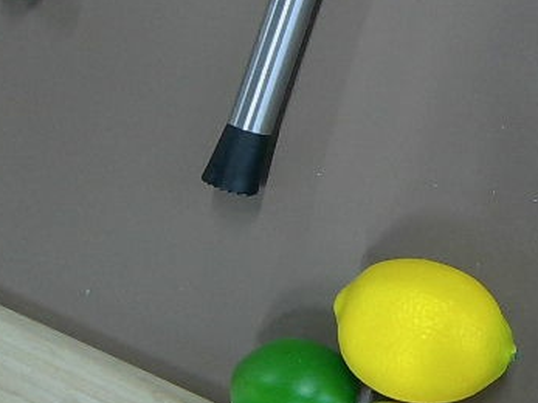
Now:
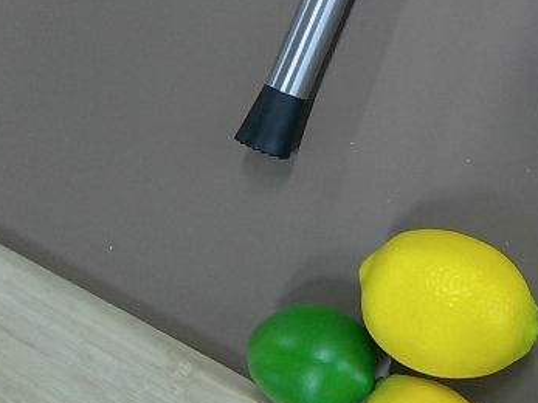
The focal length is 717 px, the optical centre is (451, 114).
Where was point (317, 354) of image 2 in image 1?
[298, 389]
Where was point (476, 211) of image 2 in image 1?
[446, 234]
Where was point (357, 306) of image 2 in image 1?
[334, 338]
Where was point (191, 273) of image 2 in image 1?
[170, 312]
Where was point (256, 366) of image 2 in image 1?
out of view
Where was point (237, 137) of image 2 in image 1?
[204, 178]
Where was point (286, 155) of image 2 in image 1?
[253, 192]
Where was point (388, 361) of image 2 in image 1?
[368, 391]
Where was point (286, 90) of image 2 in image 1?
[248, 128]
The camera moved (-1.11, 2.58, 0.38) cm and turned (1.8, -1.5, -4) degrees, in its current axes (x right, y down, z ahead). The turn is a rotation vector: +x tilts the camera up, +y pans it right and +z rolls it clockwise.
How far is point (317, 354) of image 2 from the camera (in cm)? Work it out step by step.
In image 1: (298, 389)
Lens distortion: small
With the camera's turn undone = (298, 389) rotated by (-1.8, 1.5, 4) degrees = (296, 403)
Shift in y = 403 - 354 = 49 px
Pixels from centre = 403 - 114 = 289 px
Depth = (focal length · move down - pixels from centre · move ahead) / shift = (717 · 2.58 - 289 · 0.38) / 49 = (1849.86 - 109.82) / 49 = 1740.04 / 49 = 35.5 cm
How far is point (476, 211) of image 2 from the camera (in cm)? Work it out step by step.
In image 1: (446, 234)
Lens distortion: small
With the camera's turn undone = (446, 234) rotated by (-1.8, 1.5, 4) degrees = (456, 257)
Shift in y = 257 - 211 = 46 px
Pixels from centre = 257 - 114 = 143 px
Depth = (focal length · move down - pixels from centre · move ahead) / shift = (717 · 2.58 - 143 · 0.38) / 46 = (1849.86 - 54.34) / 46 = 1795.52 / 46 = 39.0 cm
